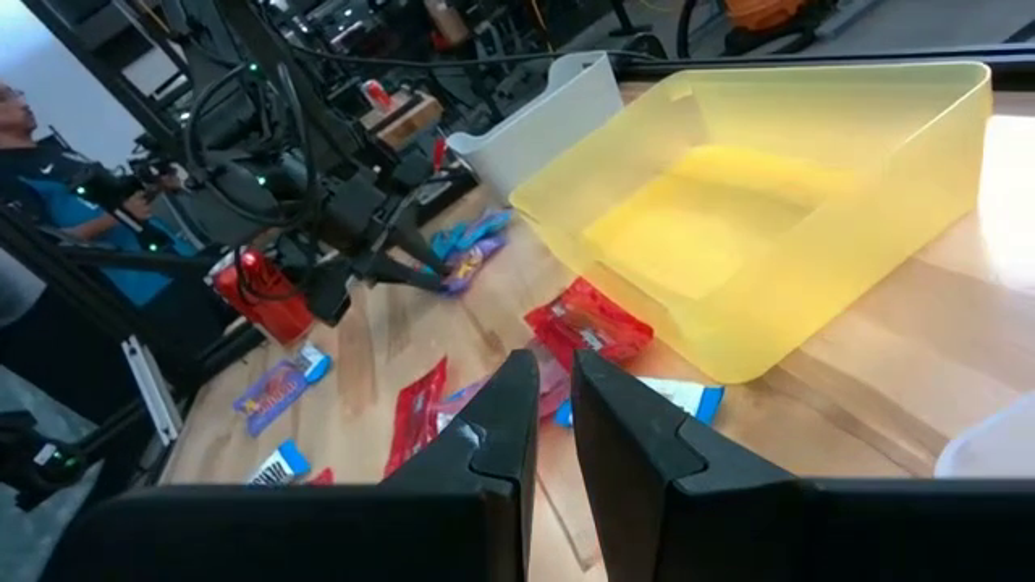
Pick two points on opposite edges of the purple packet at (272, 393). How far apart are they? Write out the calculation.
Actual size ≈ 7.0 cm
Edge pixels: (247, 417), (299, 368)
Apparent size = √((299 − 247)² + (417 − 368)²) = 71 px
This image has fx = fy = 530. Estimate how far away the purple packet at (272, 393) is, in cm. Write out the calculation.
Depth = focal length × actual size / apparent size = 530 × 7.0 / 71 = 52.3 cm
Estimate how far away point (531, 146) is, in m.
0.568
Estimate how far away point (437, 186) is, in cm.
73.5
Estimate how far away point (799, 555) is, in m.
0.039
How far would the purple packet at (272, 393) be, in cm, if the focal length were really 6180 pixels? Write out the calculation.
Depth = focal length × actual size / apparent size = 6180 × 7.0 / 71 = 609.3 cm
